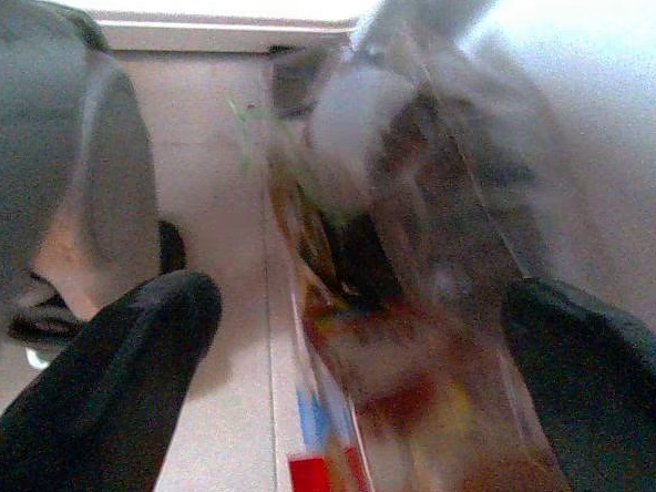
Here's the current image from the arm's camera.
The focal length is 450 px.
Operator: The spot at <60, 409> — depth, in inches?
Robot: 2.3
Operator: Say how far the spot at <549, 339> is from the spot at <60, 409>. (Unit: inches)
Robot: 3.2
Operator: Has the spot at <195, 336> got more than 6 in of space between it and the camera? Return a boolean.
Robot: false
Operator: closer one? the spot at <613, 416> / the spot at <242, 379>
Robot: spot at <613, 416>
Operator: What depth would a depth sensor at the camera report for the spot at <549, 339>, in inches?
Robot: 3.3
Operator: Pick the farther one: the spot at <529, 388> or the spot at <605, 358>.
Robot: spot at <529, 388>
